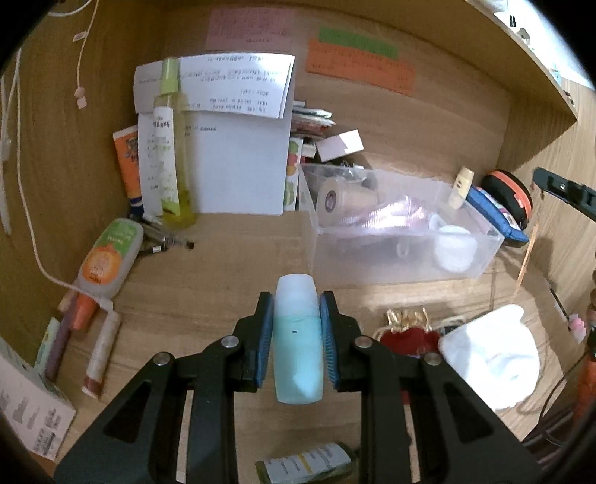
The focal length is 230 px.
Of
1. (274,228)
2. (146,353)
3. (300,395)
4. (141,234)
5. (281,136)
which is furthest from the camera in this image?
(274,228)

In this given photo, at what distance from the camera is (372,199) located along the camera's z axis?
28.9cm

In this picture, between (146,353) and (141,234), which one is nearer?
(146,353)

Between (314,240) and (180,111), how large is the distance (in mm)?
208

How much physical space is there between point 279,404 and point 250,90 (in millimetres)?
276

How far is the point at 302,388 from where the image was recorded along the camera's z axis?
8.5 cm

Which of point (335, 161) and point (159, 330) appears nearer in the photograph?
point (159, 330)

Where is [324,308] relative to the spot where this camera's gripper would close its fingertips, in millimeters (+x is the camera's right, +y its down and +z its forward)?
(13, -3, -28)

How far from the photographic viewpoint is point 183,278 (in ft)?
0.697

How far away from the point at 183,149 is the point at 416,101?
1.363ft

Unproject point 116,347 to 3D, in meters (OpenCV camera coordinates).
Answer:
(-0.155, 0.092, 0.134)

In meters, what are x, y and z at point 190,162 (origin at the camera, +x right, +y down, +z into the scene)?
(-0.145, -0.105, 0.272)

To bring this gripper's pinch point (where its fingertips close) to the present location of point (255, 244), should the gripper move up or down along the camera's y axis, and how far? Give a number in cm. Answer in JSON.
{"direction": "up", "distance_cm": 3.0}

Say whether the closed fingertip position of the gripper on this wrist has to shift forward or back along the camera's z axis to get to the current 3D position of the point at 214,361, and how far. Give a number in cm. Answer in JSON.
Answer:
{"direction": "back", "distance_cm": 6.7}

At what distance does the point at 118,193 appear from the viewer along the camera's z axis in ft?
0.769

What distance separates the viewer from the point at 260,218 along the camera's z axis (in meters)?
0.316

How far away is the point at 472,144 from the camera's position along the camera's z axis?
389mm

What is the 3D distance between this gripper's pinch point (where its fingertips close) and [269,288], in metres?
0.093

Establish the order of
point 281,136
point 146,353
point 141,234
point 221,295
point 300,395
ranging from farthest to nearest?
point 281,136 > point 141,234 > point 221,295 > point 146,353 > point 300,395

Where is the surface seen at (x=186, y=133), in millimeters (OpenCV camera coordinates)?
(-145, -140, 250)

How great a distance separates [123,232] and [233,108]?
18.6cm

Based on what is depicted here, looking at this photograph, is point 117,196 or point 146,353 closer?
point 146,353

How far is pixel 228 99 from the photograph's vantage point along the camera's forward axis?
201 millimetres

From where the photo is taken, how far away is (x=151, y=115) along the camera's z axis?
217mm

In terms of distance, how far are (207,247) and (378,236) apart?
189mm

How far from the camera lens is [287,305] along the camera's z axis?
0.109 meters

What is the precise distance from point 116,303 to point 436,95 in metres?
0.602
